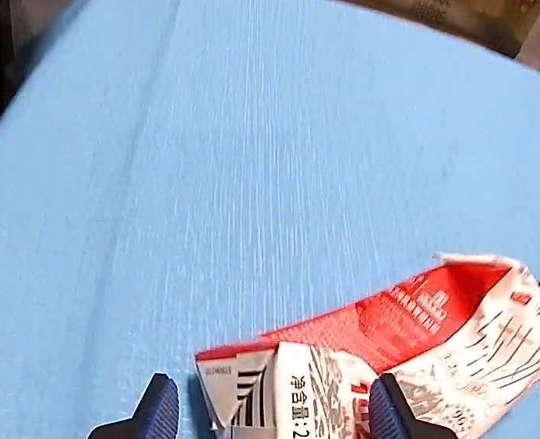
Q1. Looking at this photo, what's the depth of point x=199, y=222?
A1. 18.2 cm

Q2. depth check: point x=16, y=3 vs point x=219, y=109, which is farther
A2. Point x=16, y=3

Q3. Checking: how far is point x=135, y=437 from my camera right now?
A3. 8.5 cm

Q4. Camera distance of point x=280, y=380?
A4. 10.5 cm

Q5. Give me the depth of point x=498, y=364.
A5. 13.4 cm

